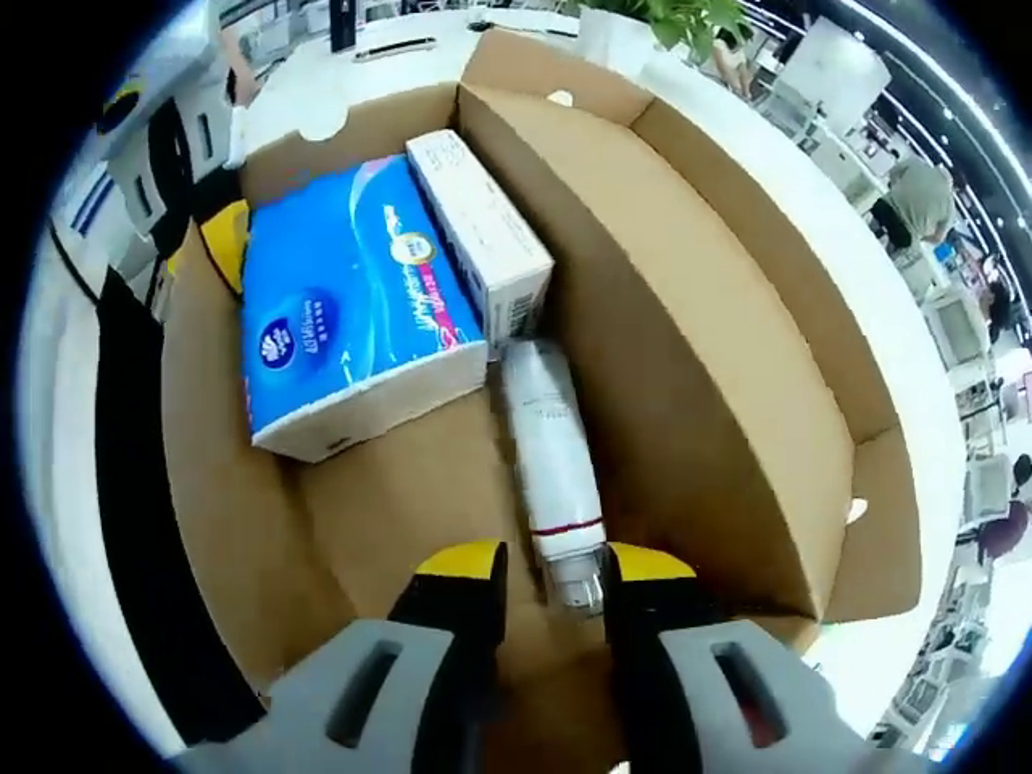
<question>Suppose the blue tissue pack leans over sideways onto the white tube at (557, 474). Which side of the blue tissue pack should be propped, left or right, camera's view?</question>
<answer>right</answer>
<question>A crop window is centered on the blue tissue pack. To re-center it on the white tube, which way should it slide, left or right?</question>
<answer>right</answer>
